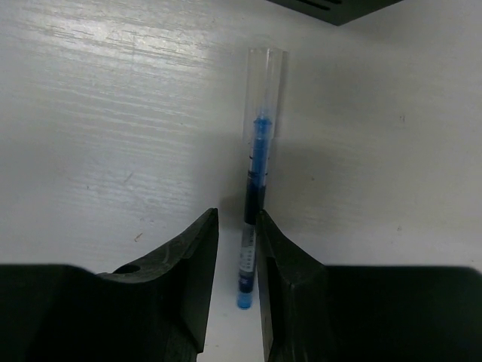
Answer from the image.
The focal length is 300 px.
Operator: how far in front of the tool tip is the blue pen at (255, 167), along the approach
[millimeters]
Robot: 18 mm
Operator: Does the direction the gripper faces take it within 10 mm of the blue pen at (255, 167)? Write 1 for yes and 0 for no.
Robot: 0
